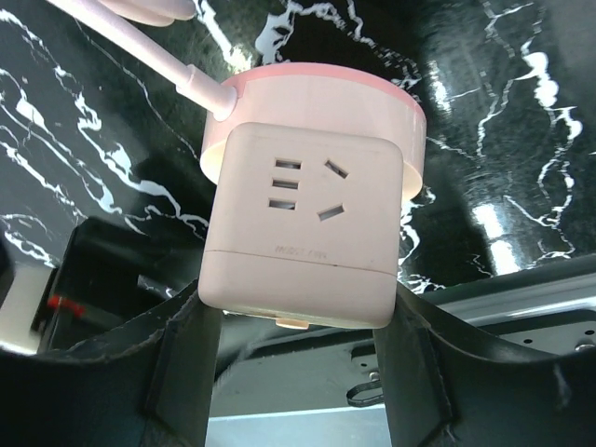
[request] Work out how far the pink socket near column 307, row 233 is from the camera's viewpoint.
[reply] ~11.8 cm
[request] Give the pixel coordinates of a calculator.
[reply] not in frame
